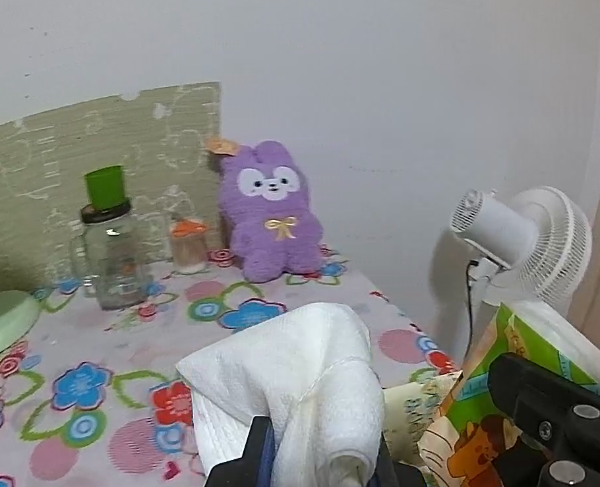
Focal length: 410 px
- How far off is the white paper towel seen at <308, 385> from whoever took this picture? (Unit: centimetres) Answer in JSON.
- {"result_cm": 10.3}
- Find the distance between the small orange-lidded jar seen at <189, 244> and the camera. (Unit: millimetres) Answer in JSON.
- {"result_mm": 584}
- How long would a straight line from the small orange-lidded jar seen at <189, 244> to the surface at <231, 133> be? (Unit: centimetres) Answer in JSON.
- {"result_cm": 19.2}
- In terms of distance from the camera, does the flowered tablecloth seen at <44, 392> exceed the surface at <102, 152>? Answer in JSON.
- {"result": false}
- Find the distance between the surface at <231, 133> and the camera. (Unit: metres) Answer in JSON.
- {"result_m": 0.634}
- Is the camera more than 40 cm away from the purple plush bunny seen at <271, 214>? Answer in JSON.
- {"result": true}
